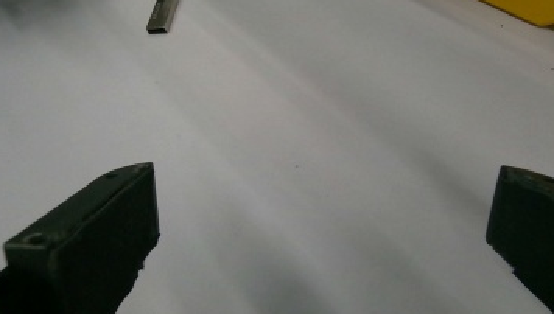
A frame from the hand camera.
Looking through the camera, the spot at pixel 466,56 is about 17 cm away.
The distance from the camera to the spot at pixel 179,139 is 17 cm.
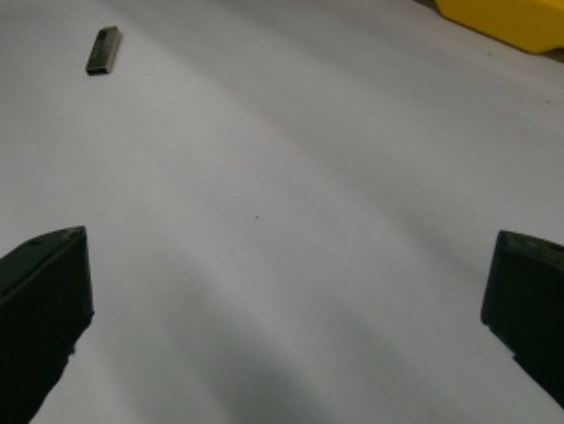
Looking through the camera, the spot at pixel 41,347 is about 7 cm away.
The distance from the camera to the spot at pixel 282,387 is 13 cm.
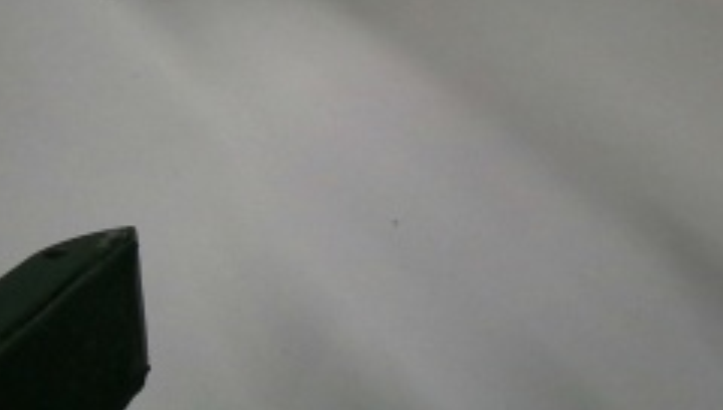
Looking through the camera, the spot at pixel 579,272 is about 14 cm away.
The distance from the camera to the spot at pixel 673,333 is 13 cm.
